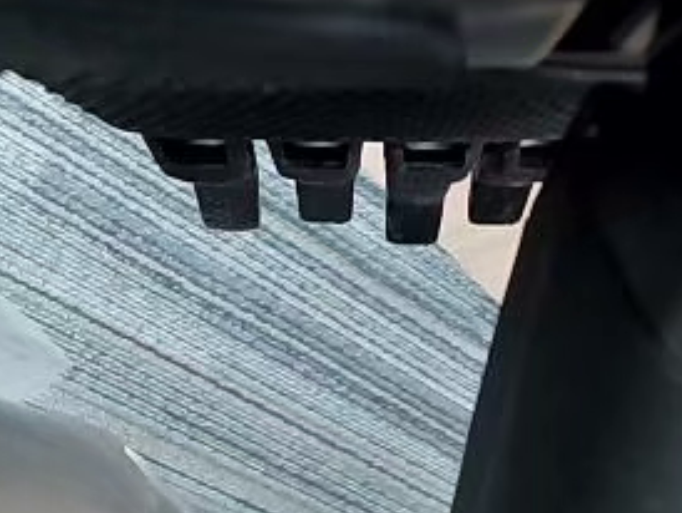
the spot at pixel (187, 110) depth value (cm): 8
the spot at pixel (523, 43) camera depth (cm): 6
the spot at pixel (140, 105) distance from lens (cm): 8
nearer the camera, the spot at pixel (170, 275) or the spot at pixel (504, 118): spot at pixel (504, 118)
